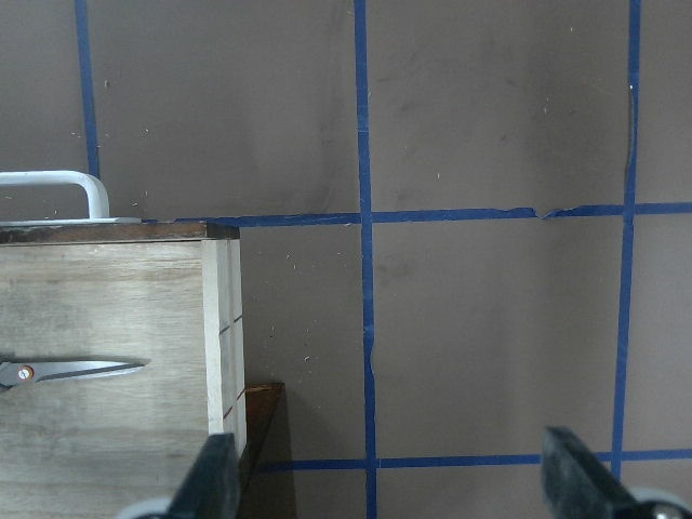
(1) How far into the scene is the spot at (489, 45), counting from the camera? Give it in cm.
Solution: About 43.3cm from the camera.
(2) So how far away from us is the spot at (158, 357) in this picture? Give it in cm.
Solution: Looks like 34.4cm.
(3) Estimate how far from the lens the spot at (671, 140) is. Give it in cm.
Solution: I'd say 44.4cm.
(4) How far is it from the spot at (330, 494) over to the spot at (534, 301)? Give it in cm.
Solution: My estimate is 27.1cm.
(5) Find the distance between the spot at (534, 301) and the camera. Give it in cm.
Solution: 46.5cm or so.
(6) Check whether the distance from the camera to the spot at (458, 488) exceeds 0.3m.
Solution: yes
